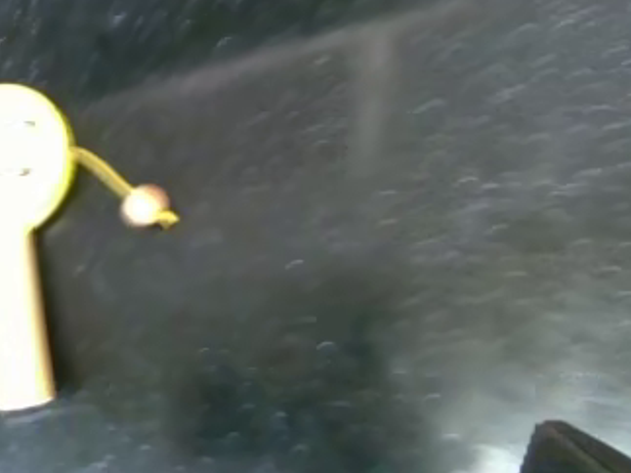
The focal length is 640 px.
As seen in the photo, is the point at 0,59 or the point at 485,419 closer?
the point at 485,419

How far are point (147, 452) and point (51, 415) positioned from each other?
32 millimetres

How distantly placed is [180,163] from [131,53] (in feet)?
0.14

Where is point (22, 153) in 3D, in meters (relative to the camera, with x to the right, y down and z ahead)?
(-0.092, -0.026, 0.189)

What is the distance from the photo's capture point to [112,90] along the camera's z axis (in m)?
0.20

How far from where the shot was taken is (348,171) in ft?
0.63

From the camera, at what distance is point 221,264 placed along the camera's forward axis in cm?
18.8

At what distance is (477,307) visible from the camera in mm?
185

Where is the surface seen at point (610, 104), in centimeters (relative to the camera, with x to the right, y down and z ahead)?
(8.2, -3.7, 19.3)

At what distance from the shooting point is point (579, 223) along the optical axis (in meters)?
0.19

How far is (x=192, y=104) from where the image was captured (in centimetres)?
19.7

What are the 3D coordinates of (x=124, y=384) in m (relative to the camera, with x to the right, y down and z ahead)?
(-0.057, 0.044, 0.183)

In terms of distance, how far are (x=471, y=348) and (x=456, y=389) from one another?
12 mm

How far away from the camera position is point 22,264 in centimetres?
18.1

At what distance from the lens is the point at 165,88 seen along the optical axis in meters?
0.20

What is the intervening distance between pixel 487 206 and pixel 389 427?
6.7 cm

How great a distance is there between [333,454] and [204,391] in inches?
1.56

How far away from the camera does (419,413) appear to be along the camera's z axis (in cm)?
18.0

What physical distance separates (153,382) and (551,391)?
10.9 cm

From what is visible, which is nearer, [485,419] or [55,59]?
[485,419]
